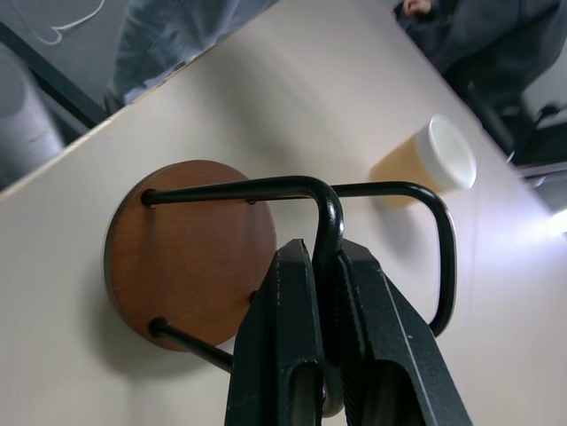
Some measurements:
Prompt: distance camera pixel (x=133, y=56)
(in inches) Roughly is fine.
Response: Depth: 29 inches.

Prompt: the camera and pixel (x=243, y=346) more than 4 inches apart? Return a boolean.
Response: false

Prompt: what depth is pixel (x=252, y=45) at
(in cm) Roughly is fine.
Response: About 34 centimeters from the camera.

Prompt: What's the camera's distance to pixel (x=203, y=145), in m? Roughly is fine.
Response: Roughly 0.26 meters from the viewpoint.

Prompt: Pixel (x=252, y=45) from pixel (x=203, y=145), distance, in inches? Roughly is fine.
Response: The distance is about 6 inches.

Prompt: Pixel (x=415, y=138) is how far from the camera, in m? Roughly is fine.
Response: Looks like 0.34 meters.

